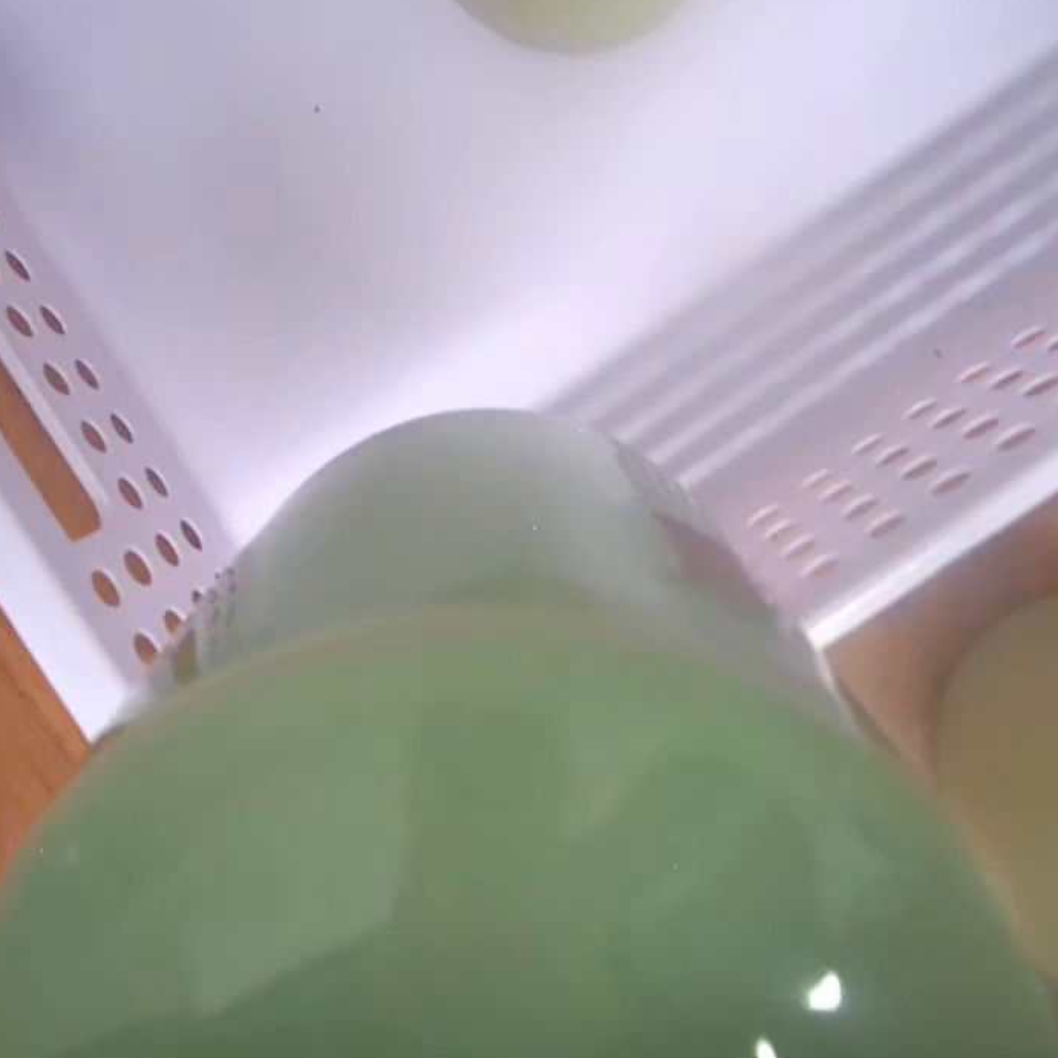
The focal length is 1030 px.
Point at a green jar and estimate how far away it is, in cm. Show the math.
Location: (484, 672)
Edge pixels: (25, 852), (959, 852)
Span in the image = 959 − 25 = 934 px
True span ≈ 6.3 cm
Distance = focal length × true span / span in the image = 1030 × 6.3 / 934 = 6.9 cm
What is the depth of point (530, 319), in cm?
26.9
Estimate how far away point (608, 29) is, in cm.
24.7
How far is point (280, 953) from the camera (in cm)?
6.3
